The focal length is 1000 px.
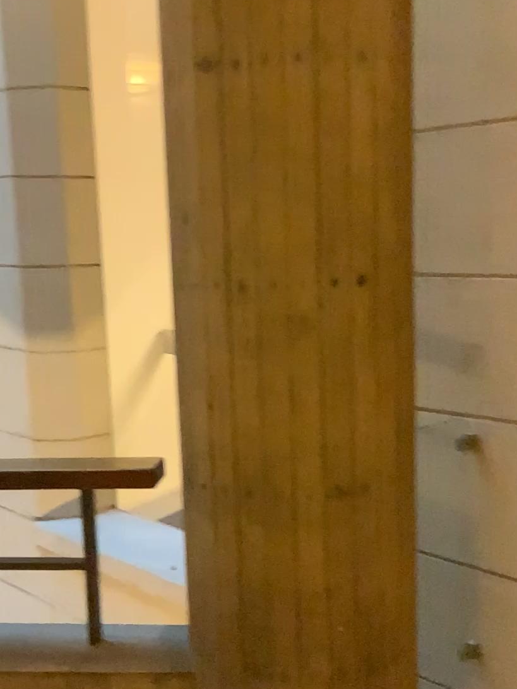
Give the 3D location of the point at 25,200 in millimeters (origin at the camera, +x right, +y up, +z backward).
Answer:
(-1036, 642, -4476)

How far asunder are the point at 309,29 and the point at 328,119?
0.17 m

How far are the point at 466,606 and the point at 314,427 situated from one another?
1.14 m

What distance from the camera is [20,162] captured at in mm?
4449

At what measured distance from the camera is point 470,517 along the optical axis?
280 centimetres

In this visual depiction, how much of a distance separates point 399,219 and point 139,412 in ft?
9.55

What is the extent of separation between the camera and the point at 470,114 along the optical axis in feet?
8.71

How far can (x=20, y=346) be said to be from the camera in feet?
15.1

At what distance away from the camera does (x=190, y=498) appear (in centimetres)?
213

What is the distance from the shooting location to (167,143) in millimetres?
2101

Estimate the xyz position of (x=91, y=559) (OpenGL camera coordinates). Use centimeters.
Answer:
(-45, -58, -271)

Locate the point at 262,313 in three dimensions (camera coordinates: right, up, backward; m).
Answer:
(0.01, 0.06, -1.98)

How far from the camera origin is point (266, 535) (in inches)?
80.7

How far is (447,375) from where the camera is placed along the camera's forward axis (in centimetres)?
281

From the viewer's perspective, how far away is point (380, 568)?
2107mm
